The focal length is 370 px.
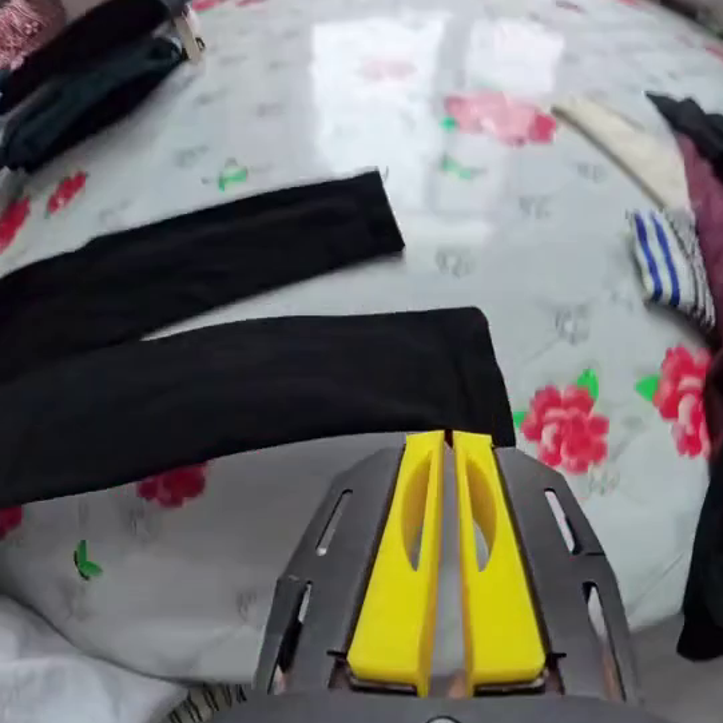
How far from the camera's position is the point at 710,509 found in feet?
0.724

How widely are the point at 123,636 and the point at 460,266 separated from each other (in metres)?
0.455

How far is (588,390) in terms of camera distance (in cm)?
28.7

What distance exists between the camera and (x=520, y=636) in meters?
0.049

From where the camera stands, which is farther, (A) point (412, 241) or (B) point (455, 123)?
(B) point (455, 123)

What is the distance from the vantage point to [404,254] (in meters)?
0.346

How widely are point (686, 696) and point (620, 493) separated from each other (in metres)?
1.597

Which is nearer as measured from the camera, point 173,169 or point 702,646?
point 702,646

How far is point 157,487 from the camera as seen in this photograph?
0.941 feet

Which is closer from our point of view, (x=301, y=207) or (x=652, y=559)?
(x=652, y=559)

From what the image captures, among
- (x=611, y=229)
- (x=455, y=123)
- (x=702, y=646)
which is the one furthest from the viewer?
(x=455, y=123)

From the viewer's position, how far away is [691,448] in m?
0.257

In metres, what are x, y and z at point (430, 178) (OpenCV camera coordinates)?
(0.067, -0.199, 0.384)

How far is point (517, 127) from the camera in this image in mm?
420

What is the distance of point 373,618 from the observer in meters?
0.058

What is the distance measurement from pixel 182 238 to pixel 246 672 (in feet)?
1.304

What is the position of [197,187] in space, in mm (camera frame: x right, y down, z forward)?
(-194, -207, 410)

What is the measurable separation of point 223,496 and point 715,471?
0.435 meters

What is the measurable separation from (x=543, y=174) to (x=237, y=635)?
552 millimetres

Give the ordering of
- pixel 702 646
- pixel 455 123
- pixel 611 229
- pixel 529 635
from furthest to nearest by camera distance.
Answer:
pixel 455 123
pixel 611 229
pixel 702 646
pixel 529 635

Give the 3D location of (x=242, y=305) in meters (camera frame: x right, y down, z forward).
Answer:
(-0.108, -0.053, 0.340)

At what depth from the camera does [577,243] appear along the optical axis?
0.345 meters

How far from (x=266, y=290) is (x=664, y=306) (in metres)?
0.398
